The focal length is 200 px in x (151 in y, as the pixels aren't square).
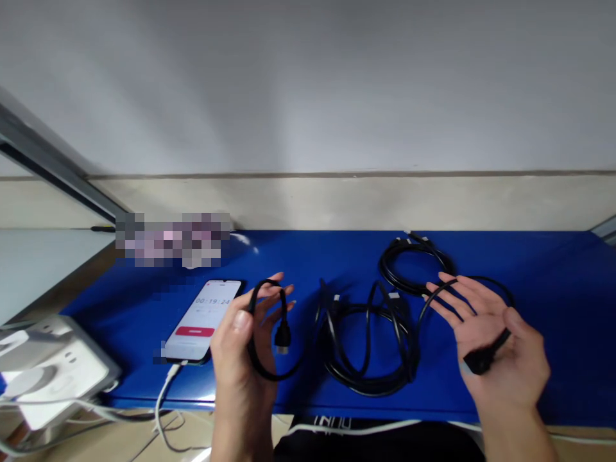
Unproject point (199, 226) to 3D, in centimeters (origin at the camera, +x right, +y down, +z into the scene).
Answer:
(-22.2, -1.2, 44.6)

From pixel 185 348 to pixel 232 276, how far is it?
0.155 meters

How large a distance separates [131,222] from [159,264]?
23.9cm

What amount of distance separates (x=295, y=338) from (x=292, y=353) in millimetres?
22

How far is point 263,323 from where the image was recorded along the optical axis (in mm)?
270

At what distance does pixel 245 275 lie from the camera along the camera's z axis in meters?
0.431

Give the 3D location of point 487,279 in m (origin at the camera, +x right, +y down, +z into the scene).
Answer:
(0.224, 0.081, 0.228)

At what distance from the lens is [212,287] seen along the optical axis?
401 millimetres

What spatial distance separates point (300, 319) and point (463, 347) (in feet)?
0.721

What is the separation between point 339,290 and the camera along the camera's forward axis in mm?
364

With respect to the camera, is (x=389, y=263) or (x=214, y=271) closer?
(x=389, y=263)

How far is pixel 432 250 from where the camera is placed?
371 millimetres

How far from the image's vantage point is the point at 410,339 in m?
0.273

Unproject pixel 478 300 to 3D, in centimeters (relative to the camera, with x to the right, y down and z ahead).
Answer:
(22.1, 11.9, 23.6)

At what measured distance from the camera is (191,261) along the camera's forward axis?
444 millimetres

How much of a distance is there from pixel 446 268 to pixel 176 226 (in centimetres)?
53.7

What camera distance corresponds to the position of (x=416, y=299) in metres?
0.327

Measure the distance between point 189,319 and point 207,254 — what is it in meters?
0.162

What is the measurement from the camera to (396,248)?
15.58 inches
